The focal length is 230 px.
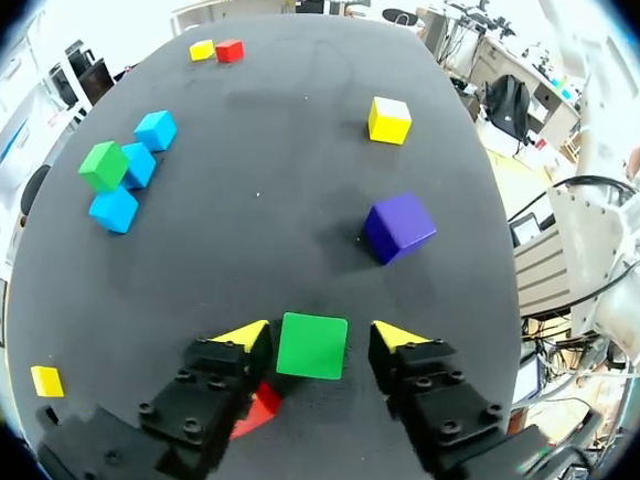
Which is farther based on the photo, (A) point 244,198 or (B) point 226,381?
(A) point 244,198

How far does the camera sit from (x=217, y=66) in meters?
0.254

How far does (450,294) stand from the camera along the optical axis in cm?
14.0

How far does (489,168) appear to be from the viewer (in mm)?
194

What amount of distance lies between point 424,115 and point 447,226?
0.145 metres

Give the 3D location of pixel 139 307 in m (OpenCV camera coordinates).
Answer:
(-0.128, 0.049, 0.124)

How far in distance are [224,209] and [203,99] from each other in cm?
17.1

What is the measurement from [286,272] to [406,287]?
7.8 cm

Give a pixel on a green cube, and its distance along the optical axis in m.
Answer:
[311, 345], 0.098 m

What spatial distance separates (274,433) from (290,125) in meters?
0.240

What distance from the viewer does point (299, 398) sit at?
0.111 metres

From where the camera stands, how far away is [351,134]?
194 mm

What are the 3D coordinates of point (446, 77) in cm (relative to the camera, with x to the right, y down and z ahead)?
(21.5, -27.4, 27.9)

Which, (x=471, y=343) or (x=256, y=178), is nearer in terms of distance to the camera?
(x=471, y=343)

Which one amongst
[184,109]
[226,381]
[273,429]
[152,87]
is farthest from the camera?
[152,87]

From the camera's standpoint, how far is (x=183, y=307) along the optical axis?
0.128 m

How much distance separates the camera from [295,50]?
0.276 meters

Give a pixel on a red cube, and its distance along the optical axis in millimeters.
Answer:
(256, 409), 84 millimeters

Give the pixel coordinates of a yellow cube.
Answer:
[388, 119]

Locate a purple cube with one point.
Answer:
(397, 228)

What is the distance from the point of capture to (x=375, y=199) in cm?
16.7
